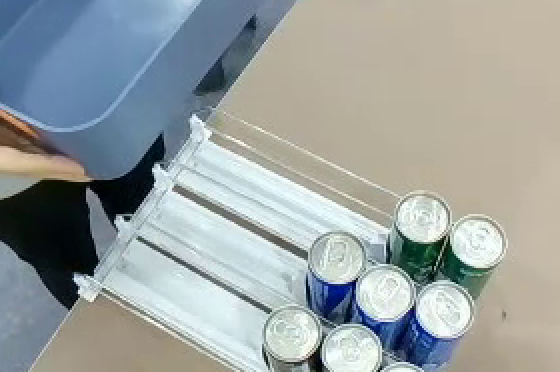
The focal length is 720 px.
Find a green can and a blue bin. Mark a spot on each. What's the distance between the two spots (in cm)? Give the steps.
Green can: at (475, 251), depth ≈ 61.5 cm
Blue bin: at (107, 1), depth ≈ 63.6 cm
Gap across the image ≈ 40.4 cm
Depth gap = 63.6 - 61.5 = 2.1 cm
Distance = √(gap across the image² + depth gap²) = √(40.4² + 2.1²) = 40.5 cm
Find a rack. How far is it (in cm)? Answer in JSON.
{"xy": [209, 259], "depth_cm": 77.6}
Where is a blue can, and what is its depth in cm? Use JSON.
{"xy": [445, 305], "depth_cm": 59.6}
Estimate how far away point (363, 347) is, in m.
0.603
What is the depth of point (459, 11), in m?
0.905
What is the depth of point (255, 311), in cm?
74.9
